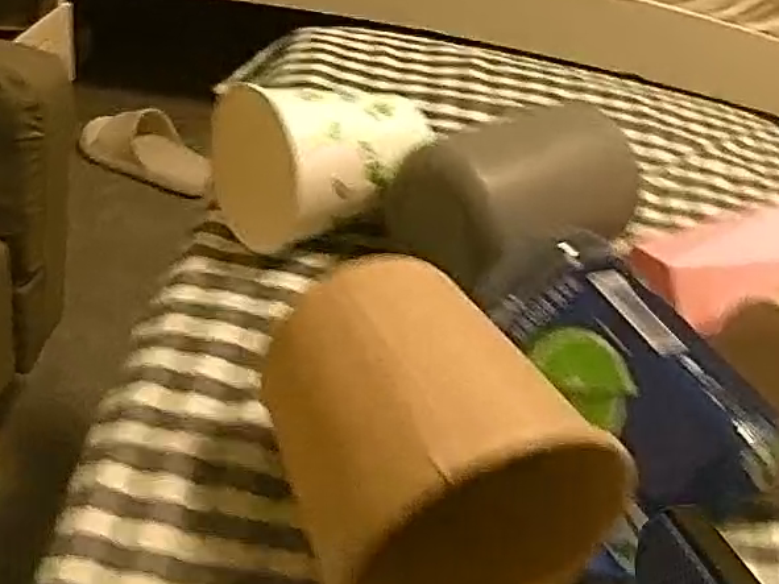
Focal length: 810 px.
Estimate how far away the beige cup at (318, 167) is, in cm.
33.1
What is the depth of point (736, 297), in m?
0.287
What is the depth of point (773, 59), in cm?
114.7
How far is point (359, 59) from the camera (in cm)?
51.3
